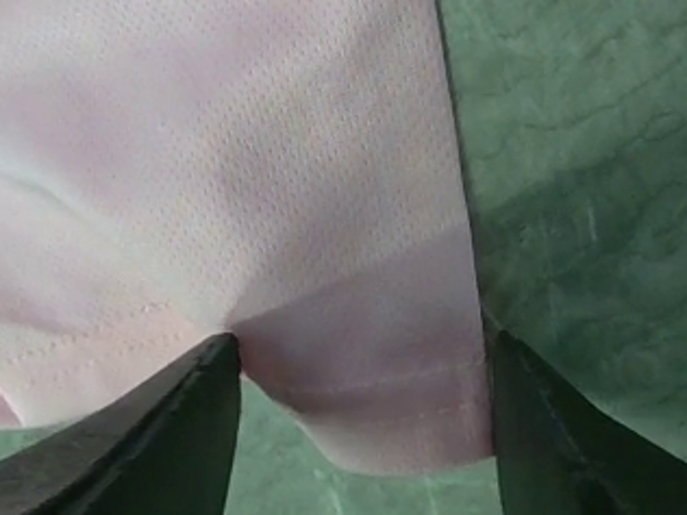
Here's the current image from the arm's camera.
In terms of distance to the camera, which is greater: the point at (296, 61) or the point at (59, 151)?
=> It would be the point at (59, 151).
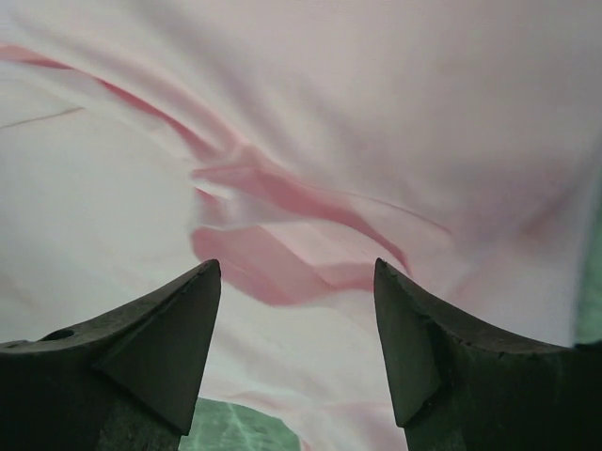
In terms of distance to the camera, which is greater: the point at (436, 376) or the point at (370, 158)?
=> It would be the point at (370, 158).
